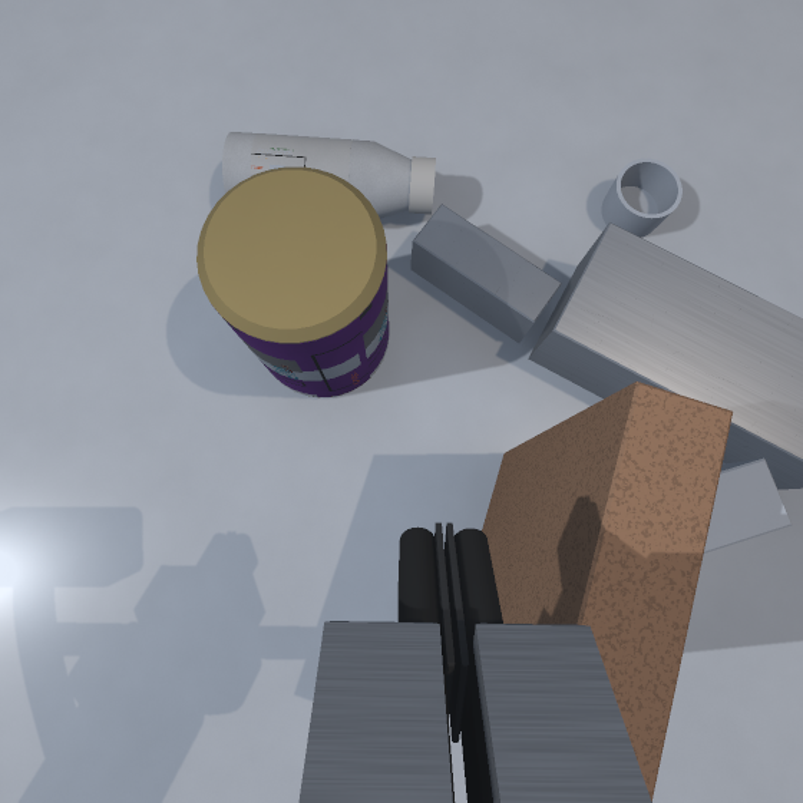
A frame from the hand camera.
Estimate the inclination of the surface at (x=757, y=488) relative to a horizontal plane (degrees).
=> ~0 degrees
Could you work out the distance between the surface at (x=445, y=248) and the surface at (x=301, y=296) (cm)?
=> ~11.1 centimetres
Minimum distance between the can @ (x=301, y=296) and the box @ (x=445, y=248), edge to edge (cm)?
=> ~2.7 centimetres
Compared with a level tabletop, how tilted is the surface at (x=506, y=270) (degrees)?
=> ~0 degrees
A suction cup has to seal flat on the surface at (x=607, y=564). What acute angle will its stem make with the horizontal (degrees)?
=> ~90 degrees
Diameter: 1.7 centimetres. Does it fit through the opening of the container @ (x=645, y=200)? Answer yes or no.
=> yes
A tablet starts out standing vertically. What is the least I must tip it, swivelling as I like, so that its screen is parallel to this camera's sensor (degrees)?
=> ~79 degrees
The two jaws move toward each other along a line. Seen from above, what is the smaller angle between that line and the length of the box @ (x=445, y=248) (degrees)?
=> ~35 degrees
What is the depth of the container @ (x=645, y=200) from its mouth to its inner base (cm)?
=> ~2.3 centimetres
